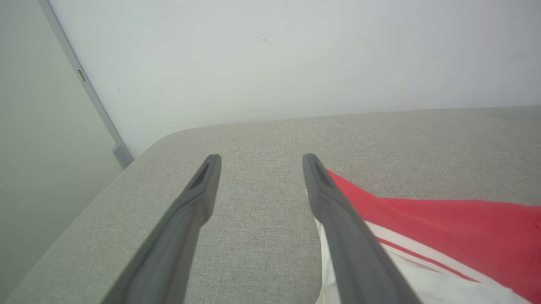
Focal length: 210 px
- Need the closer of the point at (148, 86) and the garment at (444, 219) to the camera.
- The point at (148, 86) and the garment at (444, 219) differ in depth, and the closer of them is the garment at (444, 219).
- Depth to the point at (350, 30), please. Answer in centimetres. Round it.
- The point at (350, 30) appears at a camera distance of 51cm.
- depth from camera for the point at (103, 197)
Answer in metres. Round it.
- Along the camera's viewing axis, the point at (103, 197) is 0.35m out.
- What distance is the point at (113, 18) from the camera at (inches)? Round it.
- The range from the camera to the point at (113, 18) is 22in.
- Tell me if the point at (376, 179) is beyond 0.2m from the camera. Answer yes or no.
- Yes.
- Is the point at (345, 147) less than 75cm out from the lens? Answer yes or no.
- Yes.
